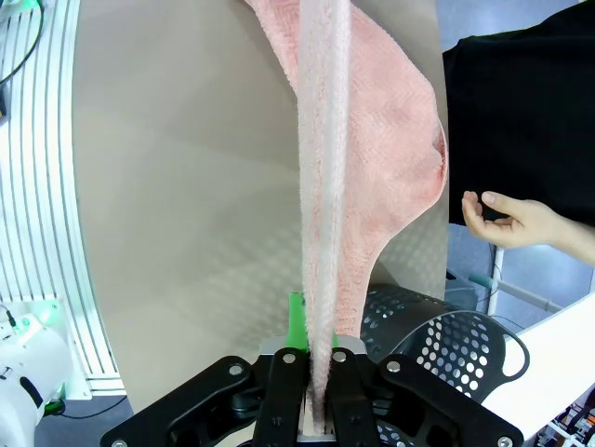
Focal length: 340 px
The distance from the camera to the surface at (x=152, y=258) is 0.449 m.
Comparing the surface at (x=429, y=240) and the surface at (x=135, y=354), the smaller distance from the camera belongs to the surface at (x=135, y=354).
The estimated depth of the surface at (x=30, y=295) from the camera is 0.519 m.
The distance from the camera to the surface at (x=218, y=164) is 0.452 m.
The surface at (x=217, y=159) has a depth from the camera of 0.450 m.
